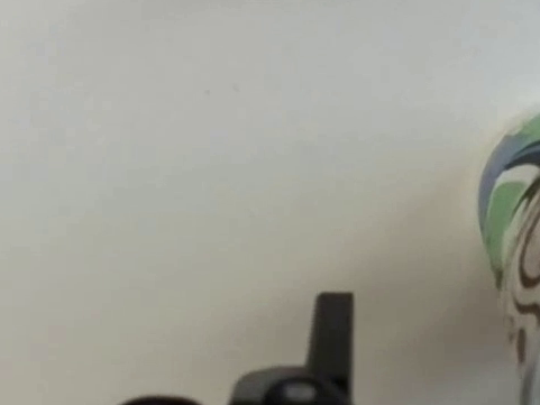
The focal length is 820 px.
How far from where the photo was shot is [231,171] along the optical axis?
25.3 centimetres

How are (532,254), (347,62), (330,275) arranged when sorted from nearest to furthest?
(532,254)
(347,62)
(330,275)

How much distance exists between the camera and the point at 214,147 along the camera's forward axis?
250 millimetres

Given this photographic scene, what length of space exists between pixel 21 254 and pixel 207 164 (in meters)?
0.065

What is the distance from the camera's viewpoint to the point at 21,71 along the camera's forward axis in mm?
244

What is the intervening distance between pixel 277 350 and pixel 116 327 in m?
0.053

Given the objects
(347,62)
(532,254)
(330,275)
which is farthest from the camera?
(330,275)

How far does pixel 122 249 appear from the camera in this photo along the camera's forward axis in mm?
263

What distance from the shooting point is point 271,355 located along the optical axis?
276mm

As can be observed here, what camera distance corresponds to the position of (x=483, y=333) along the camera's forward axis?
0.892 ft

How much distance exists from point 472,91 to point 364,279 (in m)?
0.069

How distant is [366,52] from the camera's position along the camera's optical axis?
23.9cm

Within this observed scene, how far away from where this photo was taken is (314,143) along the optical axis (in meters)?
0.249

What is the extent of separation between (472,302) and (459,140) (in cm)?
5.6

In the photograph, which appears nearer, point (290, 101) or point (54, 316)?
point (290, 101)

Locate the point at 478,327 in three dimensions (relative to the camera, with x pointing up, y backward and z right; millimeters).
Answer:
(-42, -271, 71)

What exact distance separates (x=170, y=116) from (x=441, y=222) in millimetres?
90

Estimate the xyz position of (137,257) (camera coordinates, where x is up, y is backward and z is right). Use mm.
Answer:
(-18, -264, -41)

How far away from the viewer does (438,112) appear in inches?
9.63

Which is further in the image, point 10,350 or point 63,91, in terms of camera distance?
point 10,350

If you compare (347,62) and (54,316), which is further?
(54,316)

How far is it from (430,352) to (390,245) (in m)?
0.043

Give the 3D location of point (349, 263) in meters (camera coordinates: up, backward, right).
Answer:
(-0.020, -0.263, 0.026)
